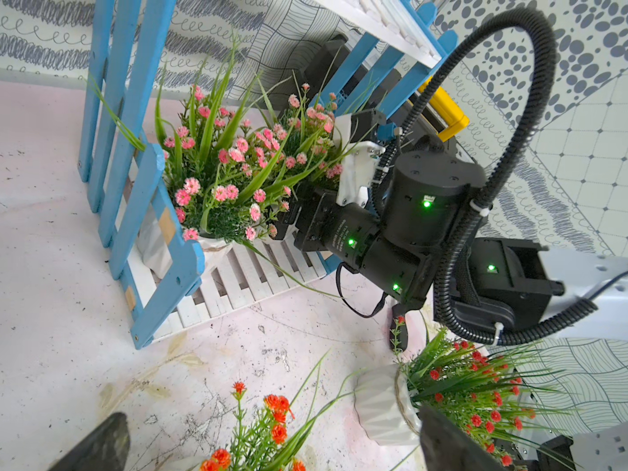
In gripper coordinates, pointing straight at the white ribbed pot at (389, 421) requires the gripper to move down.
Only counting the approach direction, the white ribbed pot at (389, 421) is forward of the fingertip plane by 17.6 centimetres.
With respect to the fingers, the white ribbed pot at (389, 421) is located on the right.
